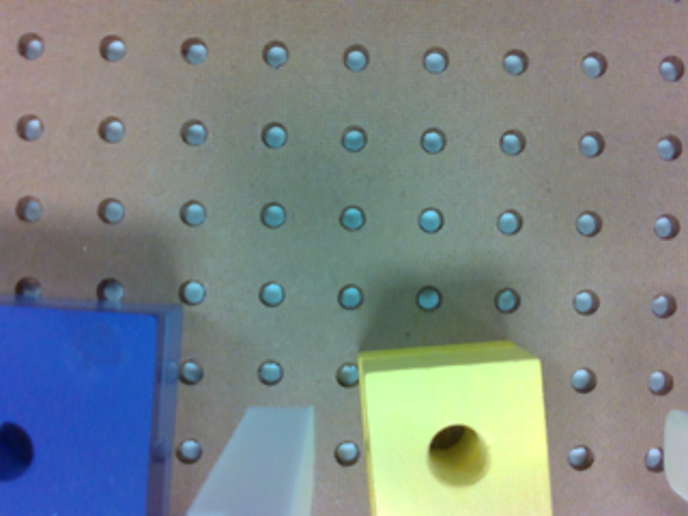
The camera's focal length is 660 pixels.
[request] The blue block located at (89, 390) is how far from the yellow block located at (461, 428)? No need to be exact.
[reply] 4 inches
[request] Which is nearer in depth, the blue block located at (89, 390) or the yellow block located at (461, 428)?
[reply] The blue block
